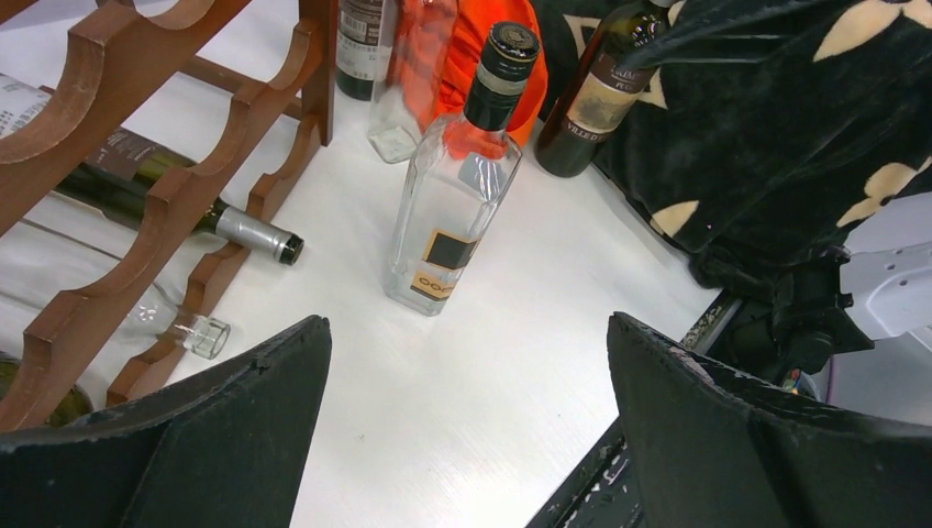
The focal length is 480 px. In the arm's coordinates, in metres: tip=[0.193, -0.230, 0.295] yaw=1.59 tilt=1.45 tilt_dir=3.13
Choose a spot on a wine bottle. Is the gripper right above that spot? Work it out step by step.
Wine bottle: pixel (607, 85)
Going straight down, the gripper lands at: (378, 471)
Offset right in the picture ≈ 0.180 m
Offset up in the picture ≈ 0.345 m
Picture right, in the arm's axes = (cos(yaw), sin(yaw)) = (cos(1.59), sin(1.59)) = (-0.019, 1.000)
Picture up, in the arm's axes = (-sin(yaw), cos(yaw)) = (-1.000, -0.019)
Move = offset right * picture right + offset up * picture up = 0.180 * (-0.019, 1.000) + 0.345 * (-1.000, -0.019) = (-0.348, 0.173) m
Target = tip + move = (0.193, -0.230) + (-0.348, 0.173) = (-0.155, -0.057) m
Length of the move = sqrt((-0.348)^2 + 0.173^2) = 0.389 m
Lined up (within 0.02 m)? 0.389 >= 0.02, so no
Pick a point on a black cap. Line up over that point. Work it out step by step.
Black cap: pixel (512, 44)
Going straight down, the gripper lands at: (378, 471)
Offset right in the picture ≈ 0.024 m
Offset up in the picture ≈ 0.161 m
Picture right, in the arm's axes = (cos(yaw), sin(yaw)) = (cos(1.59), sin(1.59)) = (-0.019, 1.000)
Picture up, in the arm's axes = (-sin(yaw), cos(yaw)) = (-1.000, -0.019)
Move = offset right * picture right + offset up * picture up = 0.024 * (-0.019, 1.000) + 0.161 * (-1.000, -0.019) = (-0.161, 0.021) m
Target = tip + move = (0.193, -0.230) + (-0.161, 0.021) = (0.032, -0.209) m
Length of the move = sqrt((-0.161)^2 + 0.021^2) = 0.162 m
Lined up before the move (within 0.02 m)? 0.162 >= 0.02, so no
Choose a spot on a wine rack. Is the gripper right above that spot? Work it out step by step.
Wine rack: pixel (131, 48)
Going straight down, the gripper lands at: (378, 471)
Offset right in the picture ≈ -0.148 m
Offset up in the picture ≈ 0.130 m
Picture right, in the arm's axes = (cos(yaw), sin(yaw)) = (cos(1.59), sin(1.59)) = (-0.019, 1.000)
Picture up, in the arm's axes = (-sin(yaw), cos(yaw)) = (-1.000, -0.019)
Move = offset right * picture right + offset up * picture up = -0.148 * (-0.019, 1.000) + 0.130 * (-1.000, -0.019) = (-0.127, -0.150) m
Target = tip + move = (0.193, -0.230) + (-0.127, -0.150) = (0.066, -0.380) m
Length of the move = sqrt((-0.127)^2 + (-0.150)^2) = 0.197 m
Lined up (within 0.02 m)? 0.197 >= 0.02, so no
